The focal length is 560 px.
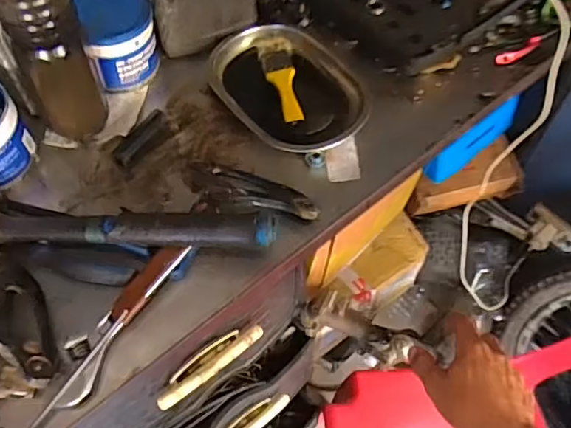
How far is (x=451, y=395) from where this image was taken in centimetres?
50.6

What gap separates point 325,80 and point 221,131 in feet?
0.494

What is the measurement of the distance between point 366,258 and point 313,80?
428 millimetres

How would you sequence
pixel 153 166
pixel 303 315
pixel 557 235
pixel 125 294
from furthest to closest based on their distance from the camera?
pixel 557 235 > pixel 303 315 > pixel 153 166 > pixel 125 294

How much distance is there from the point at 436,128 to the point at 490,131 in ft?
1.365

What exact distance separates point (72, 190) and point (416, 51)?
1.424 ft

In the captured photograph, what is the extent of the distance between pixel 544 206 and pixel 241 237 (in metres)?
0.899

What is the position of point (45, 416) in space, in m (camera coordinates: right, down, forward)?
(-0.216, 0.182, 0.505)

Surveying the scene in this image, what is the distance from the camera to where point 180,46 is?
72.0 cm

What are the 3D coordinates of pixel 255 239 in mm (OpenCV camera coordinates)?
(-29, 24, 533)

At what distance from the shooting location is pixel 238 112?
67.8 centimetres

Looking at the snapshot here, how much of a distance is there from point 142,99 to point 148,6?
0.369 ft

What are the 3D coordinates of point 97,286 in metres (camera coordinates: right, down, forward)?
(-0.204, 0.079, 0.608)

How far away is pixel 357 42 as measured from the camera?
2.399 ft

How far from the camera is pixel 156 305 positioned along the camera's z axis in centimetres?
57.4

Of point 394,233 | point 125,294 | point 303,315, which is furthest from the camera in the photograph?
point 394,233

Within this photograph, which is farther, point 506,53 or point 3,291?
point 506,53

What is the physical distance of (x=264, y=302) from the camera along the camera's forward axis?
0.670 m

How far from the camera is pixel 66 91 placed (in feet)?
1.979

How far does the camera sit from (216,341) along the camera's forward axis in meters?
0.647

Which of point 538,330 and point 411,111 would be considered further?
point 538,330

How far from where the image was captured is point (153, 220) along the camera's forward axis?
545mm

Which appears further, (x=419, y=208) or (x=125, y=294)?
(x=419, y=208)
